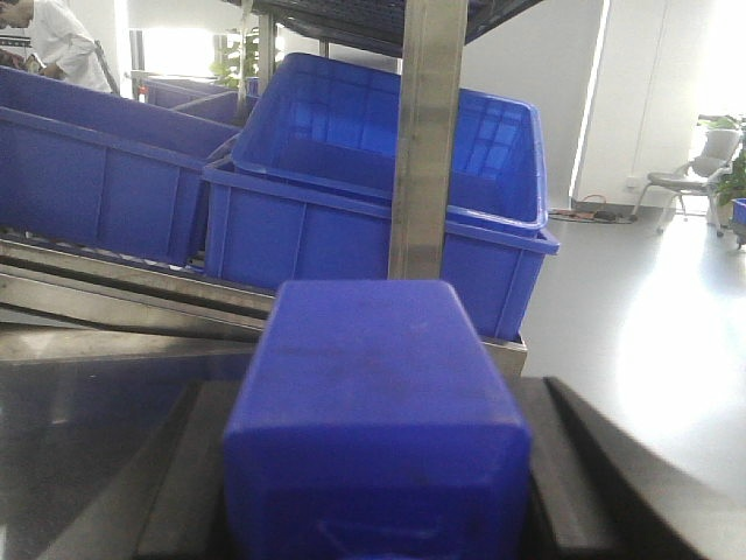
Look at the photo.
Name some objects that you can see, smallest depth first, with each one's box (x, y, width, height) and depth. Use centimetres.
1. blue plastic bin: [224, 281, 306, 279]; 7.2 cm
2. blue plastic bin: [204, 160, 354, 181]; 77.2 cm
3. blue plastic bin: [0, 69, 238, 196]; 80.1 cm
4. blue plastic bin: [232, 54, 316, 183]; 101.0 cm
5. blue plastic bin: [173, 91, 85, 34]; 136.2 cm

